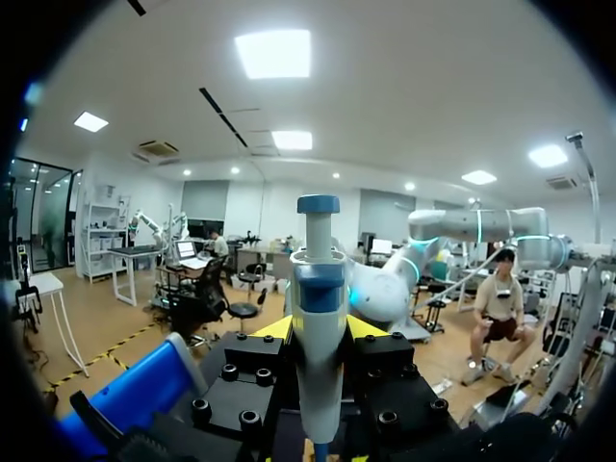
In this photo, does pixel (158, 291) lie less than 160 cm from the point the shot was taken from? nope
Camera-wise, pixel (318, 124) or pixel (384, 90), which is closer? pixel (384, 90)
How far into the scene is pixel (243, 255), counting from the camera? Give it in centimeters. 387
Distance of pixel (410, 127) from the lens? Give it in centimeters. 218
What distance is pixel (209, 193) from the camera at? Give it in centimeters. 528
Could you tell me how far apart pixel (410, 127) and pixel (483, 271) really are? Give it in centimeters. 259
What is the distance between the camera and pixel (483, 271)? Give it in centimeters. 258
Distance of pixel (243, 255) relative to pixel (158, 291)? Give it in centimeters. 189
